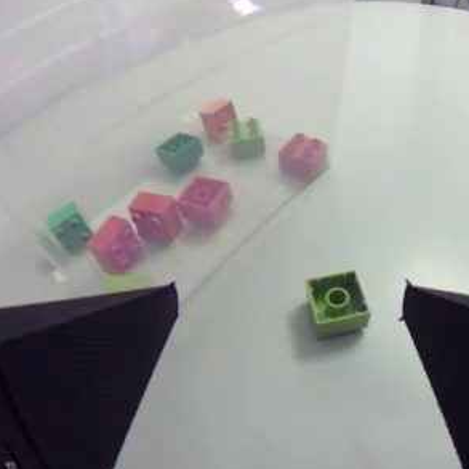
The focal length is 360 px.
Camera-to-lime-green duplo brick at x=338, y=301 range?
21.1 cm
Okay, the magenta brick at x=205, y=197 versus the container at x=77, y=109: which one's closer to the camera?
The container
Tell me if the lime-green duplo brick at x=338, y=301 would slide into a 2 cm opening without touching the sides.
No
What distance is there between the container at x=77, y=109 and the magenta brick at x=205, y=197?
10.5 cm
